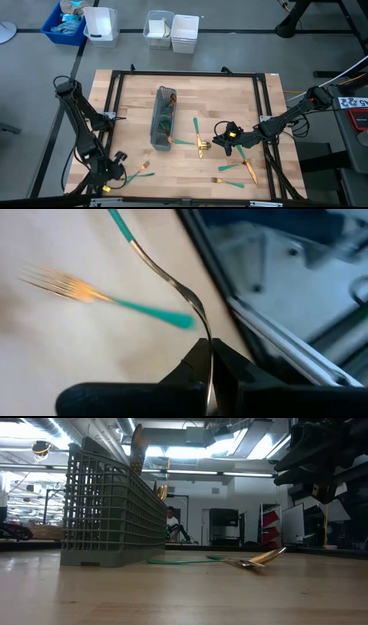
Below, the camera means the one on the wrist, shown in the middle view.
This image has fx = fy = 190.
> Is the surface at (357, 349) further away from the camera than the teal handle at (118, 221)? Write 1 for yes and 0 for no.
1
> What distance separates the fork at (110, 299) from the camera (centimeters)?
About 19.9 centimeters
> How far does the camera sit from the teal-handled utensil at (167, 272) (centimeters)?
About 21.7 centimeters
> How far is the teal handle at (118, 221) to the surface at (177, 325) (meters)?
About 0.134 meters
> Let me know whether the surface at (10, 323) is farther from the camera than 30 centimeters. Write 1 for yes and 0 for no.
0
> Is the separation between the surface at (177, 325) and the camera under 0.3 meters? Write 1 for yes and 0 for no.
1
